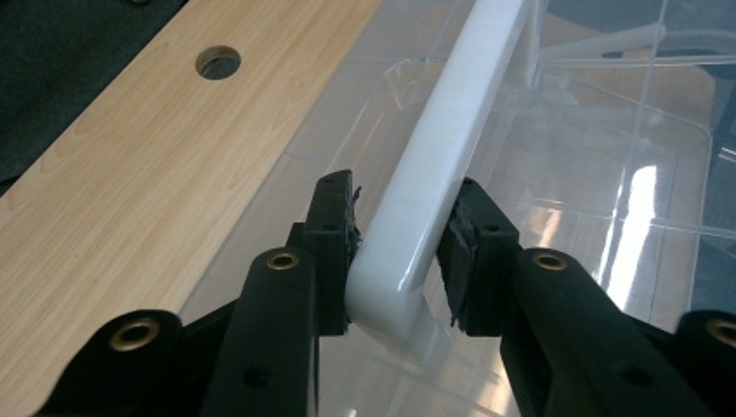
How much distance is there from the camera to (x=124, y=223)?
342 millimetres

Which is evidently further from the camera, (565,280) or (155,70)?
(155,70)

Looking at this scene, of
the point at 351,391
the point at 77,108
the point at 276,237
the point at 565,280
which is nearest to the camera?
the point at 565,280

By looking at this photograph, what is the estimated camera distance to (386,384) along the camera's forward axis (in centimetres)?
29.8

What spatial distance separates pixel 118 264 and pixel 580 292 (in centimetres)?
36.7

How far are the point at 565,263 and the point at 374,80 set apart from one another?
1.216 feet

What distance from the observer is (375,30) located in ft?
1.447

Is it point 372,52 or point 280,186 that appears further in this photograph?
point 372,52

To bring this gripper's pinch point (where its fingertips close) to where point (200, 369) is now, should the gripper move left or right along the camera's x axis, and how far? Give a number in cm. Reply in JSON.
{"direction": "left", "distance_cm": 3.4}

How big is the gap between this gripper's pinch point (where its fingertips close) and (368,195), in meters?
0.253

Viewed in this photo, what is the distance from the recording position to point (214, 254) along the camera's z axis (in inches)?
13.16

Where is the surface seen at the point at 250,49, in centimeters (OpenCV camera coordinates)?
(-13.2, -18.0, 42.4)

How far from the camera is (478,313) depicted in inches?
3.37

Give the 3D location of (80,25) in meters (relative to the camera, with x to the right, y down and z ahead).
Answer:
(-0.989, -0.632, 1.287)

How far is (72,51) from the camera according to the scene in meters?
1.244

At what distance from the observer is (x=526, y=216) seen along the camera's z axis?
14.05 inches

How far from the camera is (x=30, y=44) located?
48.96 inches

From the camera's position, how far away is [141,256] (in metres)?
0.331

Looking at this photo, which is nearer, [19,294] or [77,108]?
[19,294]

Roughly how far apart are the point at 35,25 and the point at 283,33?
4.574 feet

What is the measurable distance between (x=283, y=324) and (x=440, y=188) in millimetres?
53

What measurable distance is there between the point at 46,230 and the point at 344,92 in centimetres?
31.0

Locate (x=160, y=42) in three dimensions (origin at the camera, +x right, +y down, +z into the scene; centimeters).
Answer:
(-23.4, -18.8, 42.2)

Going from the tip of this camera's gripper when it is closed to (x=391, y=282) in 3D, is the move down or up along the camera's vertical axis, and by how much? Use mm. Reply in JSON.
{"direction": "down", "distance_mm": 21}

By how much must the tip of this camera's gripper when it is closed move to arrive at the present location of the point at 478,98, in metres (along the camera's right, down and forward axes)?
(0.028, -0.028, 0.003)

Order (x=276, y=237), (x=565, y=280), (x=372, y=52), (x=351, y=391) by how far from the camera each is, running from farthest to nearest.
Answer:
(x=372, y=52) → (x=276, y=237) → (x=351, y=391) → (x=565, y=280)

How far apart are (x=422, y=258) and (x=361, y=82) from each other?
13.97 inches
